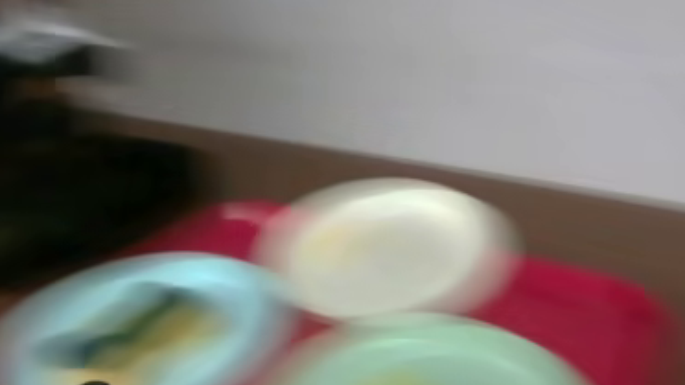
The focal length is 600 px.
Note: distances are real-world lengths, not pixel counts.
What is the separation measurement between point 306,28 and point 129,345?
1.532ft

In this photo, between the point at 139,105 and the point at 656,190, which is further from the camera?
the point at 139,105

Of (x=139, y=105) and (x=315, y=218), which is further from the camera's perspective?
(x=139, y=105)

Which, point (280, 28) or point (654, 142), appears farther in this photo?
point (280, 28)

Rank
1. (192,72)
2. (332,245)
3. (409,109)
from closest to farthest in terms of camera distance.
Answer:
(332,245), (409,109), (192,72)

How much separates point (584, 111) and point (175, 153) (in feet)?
1.49

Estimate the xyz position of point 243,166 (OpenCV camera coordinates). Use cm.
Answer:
(-11.9, -3.1, 75.2)

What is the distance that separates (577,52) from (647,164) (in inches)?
5.24

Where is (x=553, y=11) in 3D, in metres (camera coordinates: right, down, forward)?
(0.210, -0.179, 0.574)

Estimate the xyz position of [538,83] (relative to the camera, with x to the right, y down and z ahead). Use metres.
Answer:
(0.206, -0.114, 0.610)

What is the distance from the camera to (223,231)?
0.59m

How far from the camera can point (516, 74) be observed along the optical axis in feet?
2.04

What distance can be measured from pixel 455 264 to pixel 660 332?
0.16m

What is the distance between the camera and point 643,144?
567mm

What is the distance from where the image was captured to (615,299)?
41.9 cm

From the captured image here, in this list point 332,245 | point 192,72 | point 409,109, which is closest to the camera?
point 332,245

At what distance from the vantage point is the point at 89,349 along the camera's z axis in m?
0.44

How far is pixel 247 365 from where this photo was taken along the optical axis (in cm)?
40.1

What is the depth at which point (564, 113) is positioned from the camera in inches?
23.80

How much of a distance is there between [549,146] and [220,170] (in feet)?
1.29

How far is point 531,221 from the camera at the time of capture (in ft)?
1.81

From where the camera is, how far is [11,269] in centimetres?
53.1

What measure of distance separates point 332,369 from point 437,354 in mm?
70
